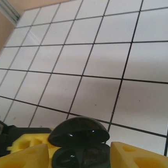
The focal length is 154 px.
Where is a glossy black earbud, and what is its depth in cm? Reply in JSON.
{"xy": [68, 157], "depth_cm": 11.4}
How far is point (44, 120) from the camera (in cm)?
37.6
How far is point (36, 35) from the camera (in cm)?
55.2
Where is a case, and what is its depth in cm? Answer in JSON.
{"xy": [81, 159], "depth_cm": 10.8}
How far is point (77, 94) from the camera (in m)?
0.366
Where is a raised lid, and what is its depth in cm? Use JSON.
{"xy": [79, 134], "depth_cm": 11.1}
